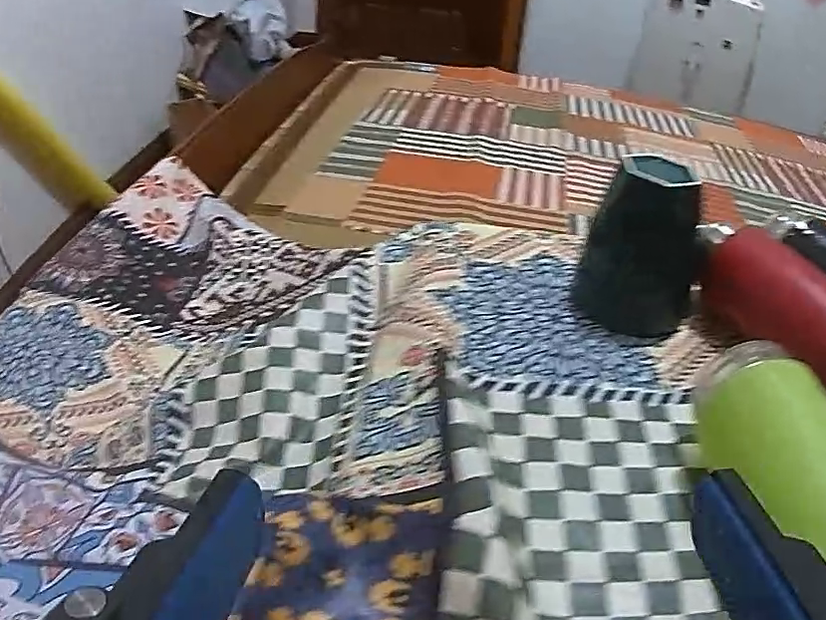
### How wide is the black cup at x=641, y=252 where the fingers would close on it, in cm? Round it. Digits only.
6

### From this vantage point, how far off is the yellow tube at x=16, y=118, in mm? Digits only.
894

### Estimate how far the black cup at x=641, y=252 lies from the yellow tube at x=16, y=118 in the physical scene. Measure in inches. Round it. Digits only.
47

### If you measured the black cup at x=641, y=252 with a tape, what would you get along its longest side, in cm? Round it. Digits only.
10

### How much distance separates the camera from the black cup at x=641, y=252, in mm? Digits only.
319

